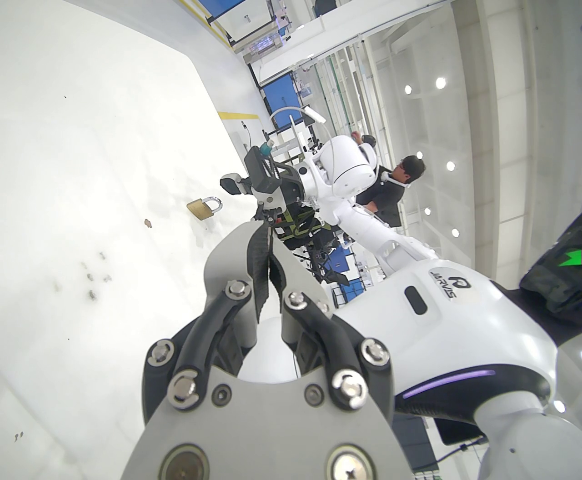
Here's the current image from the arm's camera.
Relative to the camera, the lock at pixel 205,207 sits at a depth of 17in.
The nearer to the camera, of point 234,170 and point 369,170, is point 369,170.
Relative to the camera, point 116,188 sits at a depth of 11in.
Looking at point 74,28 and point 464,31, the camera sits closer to point 74,28.
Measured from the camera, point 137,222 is 12in away.
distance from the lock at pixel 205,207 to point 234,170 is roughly 13in
